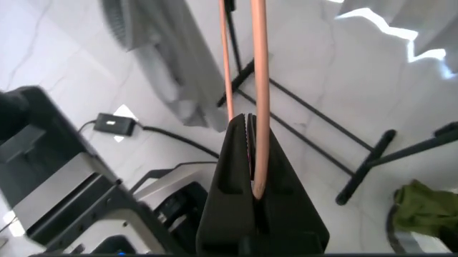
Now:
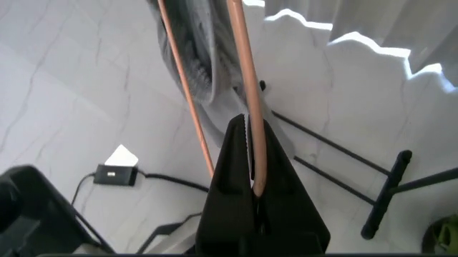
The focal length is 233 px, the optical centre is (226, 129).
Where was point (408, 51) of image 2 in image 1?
[416, 33]
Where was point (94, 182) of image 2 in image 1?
[95, 129]
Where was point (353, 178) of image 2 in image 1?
[338, 149]
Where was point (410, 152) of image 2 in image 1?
[394, 131]
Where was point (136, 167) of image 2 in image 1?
[134, 119]
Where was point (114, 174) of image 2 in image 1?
[113, 123]
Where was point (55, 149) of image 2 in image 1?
[59, 94]
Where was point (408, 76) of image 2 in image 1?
[410, 59]
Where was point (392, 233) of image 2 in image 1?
[364, 202]
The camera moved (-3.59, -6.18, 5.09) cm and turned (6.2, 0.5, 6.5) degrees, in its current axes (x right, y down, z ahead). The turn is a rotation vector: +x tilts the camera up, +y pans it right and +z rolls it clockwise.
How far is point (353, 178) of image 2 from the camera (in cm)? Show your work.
Match in image 1: (338, 149)
Lens distortion: small
With the camera's turn undone = (338, 149) rotated by (-6.2, -0.5, -6.5) degrees = (340, 162)
Shift in y = 162 - 178 = -16 px
Pixels from centre = 162 - 129 = 33 px
Depth = (focal length * move down - pixels from centre * move ahead) / shift = (233 * (-6.18) - 33 * 5.09) / (-16) = (-1439.94 - 167.97) / (-16) = -1607.91 / (-16) = 100.5 cm
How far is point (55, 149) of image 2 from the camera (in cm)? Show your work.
Match in image 1: (59, 94)
Lens distortion: small
With the camera's turn undone = (59, 94) rotated by (-6.2, -0.5, -6.5) degrees = (55, 138)
Shift in y = 138 - 149 = -11 px
Pixels from centre = 138 - 129 = 9 px
Depth = (focal length * move down - pixels from centre * move ahead) / shift = (233 * (-6.18) - 9 * 5.09) / (-11) = (-1439.94 - 45.81) / (-11) = -1485.75 / (-11) = 135.1 cm
